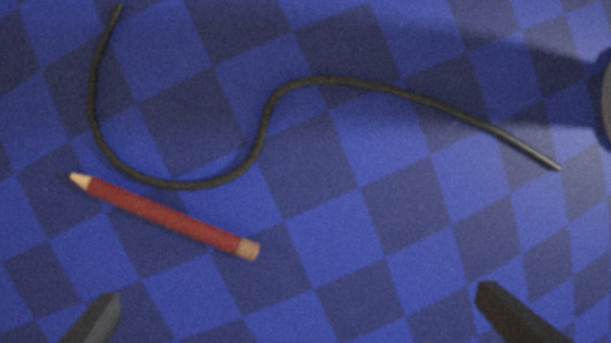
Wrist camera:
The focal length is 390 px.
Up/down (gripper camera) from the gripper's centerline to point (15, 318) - Down.
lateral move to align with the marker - 6.7 cm to the left.
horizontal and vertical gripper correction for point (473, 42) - 13.2 cm to the right, 8.4 cm up.
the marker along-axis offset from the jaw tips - 14.7 cm.
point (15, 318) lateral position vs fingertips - 20.9 cm to the left.
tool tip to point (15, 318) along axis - 15.2 cm.
